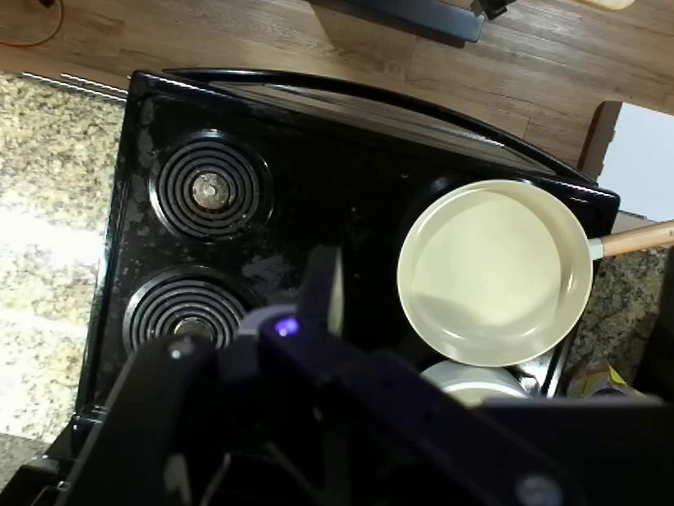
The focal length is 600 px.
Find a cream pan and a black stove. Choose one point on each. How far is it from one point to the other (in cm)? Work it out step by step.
Cream pan: at (488, 270), depth ≈ 82.9 cm
Black stove: at (350, 165), depth ≈ 79.1 cm
Difference in the image plane ≈ 23.8 cm
Depth difference = 82.9 − 79.1 = 3.8 cm
Straight-line distance = √(difference in the image plane² + depth difference²) = √(23.8² + 3.8²) = 24.1 cm
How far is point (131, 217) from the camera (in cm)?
79.7
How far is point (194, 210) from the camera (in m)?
0.792
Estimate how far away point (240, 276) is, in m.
0.817
